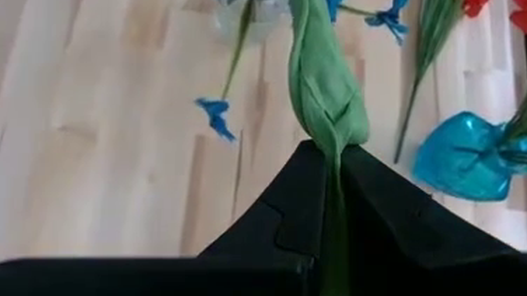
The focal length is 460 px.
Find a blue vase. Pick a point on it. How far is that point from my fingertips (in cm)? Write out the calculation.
Where the fingertips would meet: at (339, 164), depth ≈ 10.9 cm
Blue vase: at (463, 167), depth ≈ 42.3 cm
Forward = object depth - fingertip depth = 42.3 - 10.9 = 31.4 cm
Right of the fingertips ≈ 14.5 cm
Down from the fingertips ≈ 5.6 cm
Straight-line distance = √(forward² + right² + down²) = √(31.4² + 14.5² + 5.6²) = 35.0 cm
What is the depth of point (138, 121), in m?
0.43
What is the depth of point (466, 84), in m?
0.55
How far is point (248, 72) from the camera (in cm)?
48.1
